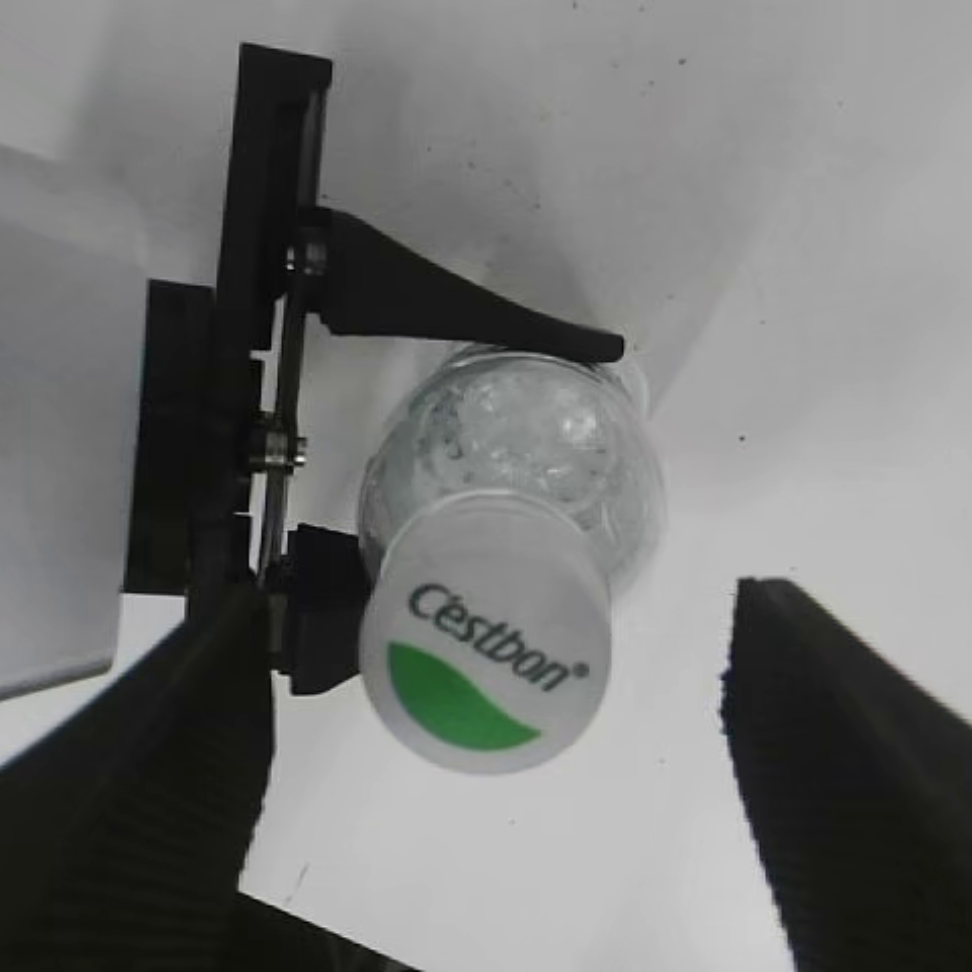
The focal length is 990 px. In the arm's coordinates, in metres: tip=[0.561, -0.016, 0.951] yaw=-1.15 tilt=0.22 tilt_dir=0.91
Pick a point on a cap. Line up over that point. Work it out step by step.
Cap: pixel (484, 657)
Going straight down, the gripper lands at: (503, 657)
Offset right in the image ≈ -0.002 m
Offset up in the image ≈ 0.001 m
Image right, in the arm's axes = (cos(yaw), sin(yaw)) = (cos(-1.15), sin(-1.15)) = (0.408, -0.913)
Image up, in the arm's axes = (-sin(yaw), cos(yaw)) = (0.913, 0.408)
Move = offset right × image right + offset up × image up = -0.002 × (0.408, -0.913) + 0.001 × (0.913, 0.408) = (0.000, 0.002) m
New position = tip + move = (0.561, -0.016) + (0.000, 0.002) = (0.561, -0.014) m
Length of the move = √(0.000² + 0.002²) = 0.002 m
Lined up already (within 0.02 m)? 0.002 < 0.02, so yes
